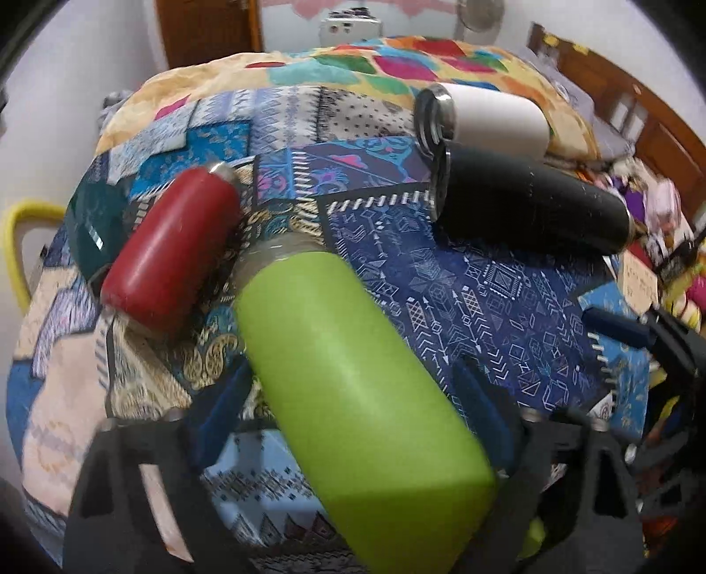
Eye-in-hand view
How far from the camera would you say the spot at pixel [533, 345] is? It's 14.2 cm away.
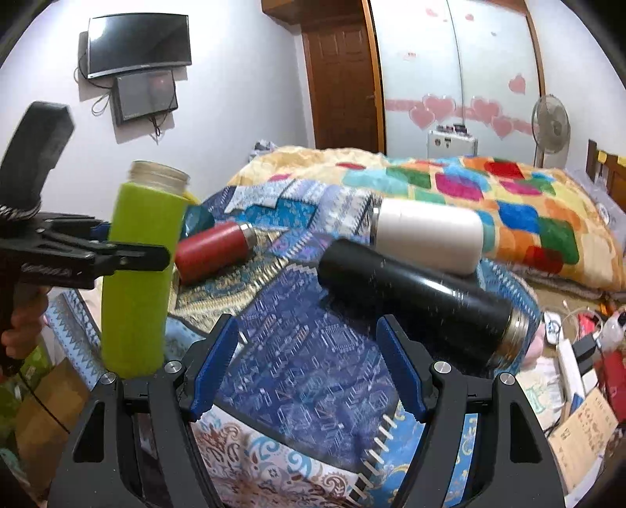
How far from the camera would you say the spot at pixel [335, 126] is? It's 248.9 cm away.
